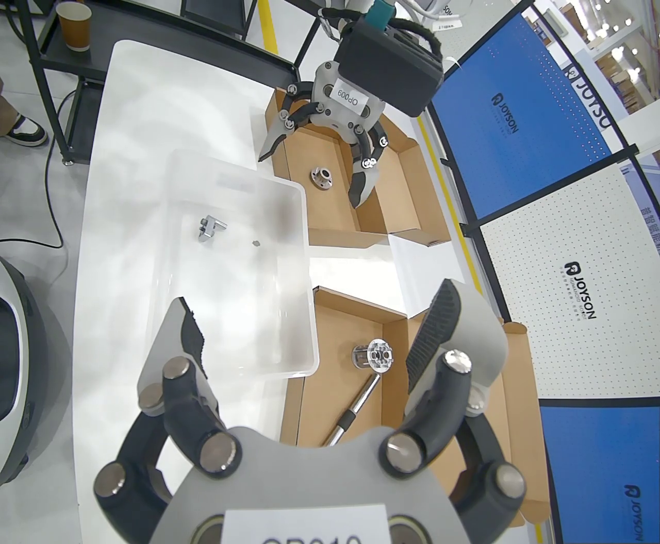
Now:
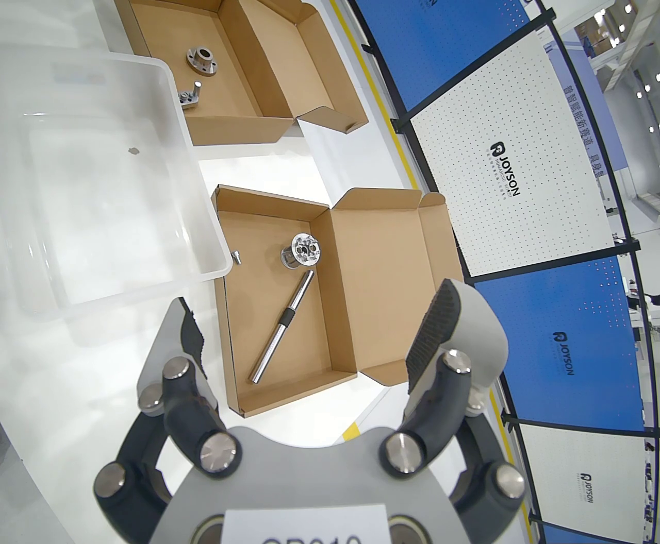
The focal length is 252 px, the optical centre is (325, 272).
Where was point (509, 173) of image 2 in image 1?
[585, 294]
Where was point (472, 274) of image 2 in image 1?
[538, 396]
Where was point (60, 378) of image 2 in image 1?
hidden
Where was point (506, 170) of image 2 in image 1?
[581, 291]
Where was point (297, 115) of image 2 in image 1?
[390, 232]
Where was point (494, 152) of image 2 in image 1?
[568, 271]
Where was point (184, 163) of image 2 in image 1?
[295, 261]
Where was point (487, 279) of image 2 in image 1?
[554, 405]
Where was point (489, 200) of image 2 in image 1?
[560, 317]
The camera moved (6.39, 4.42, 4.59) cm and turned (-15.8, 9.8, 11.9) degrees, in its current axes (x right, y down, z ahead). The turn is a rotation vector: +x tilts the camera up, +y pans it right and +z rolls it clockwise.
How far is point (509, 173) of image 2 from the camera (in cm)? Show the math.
Same point in image 1: (585, 294)
Lens distortion: too large to triangulate
Depth: about 162.6 cm
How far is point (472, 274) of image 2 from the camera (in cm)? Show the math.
Same point in image 1: (538, 396)
Lens distortion: too large to triangulate
Depth: about 202.0 cm
